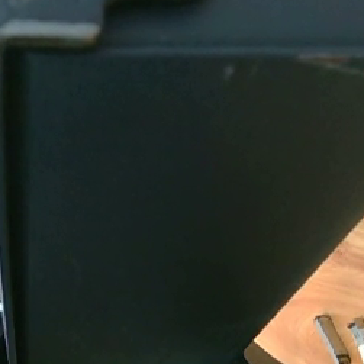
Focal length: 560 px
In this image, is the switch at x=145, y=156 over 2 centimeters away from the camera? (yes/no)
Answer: Yes.
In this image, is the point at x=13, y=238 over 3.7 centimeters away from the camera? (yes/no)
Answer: Yes.
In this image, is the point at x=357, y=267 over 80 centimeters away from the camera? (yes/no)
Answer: No.
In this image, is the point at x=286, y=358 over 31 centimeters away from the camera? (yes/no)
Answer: Yes.
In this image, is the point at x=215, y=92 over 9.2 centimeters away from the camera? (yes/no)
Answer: No.
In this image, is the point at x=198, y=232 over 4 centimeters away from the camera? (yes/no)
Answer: Yes.
